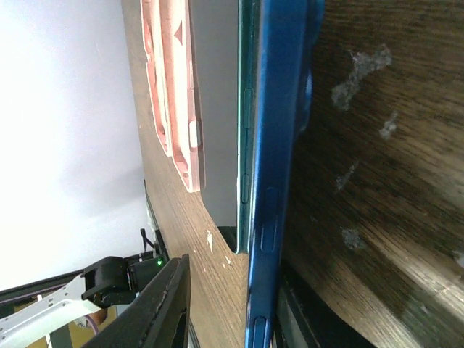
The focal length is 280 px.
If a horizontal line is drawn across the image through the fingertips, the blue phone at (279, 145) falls above it.
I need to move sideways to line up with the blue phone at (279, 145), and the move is 1.0 cm to the right.
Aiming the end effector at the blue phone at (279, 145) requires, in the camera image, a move up.
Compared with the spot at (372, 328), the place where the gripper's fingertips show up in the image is higher.
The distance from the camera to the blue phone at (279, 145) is 6.6 cm.
